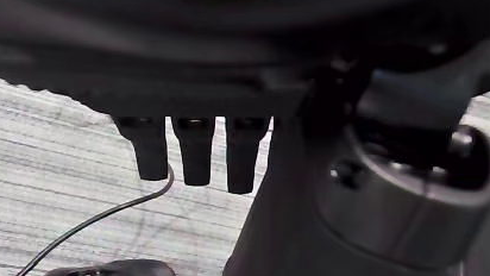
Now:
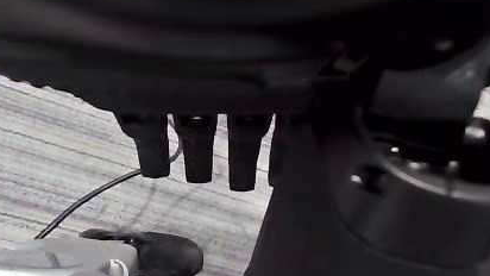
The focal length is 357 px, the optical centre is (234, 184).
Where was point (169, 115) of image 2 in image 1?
on the gripper
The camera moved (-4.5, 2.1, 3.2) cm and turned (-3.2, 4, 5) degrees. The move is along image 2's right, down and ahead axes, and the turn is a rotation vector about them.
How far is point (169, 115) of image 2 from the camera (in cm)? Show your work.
In image 1: it moves with the camera, so can't triangulate
Depth by eye ~ 6.6 cm
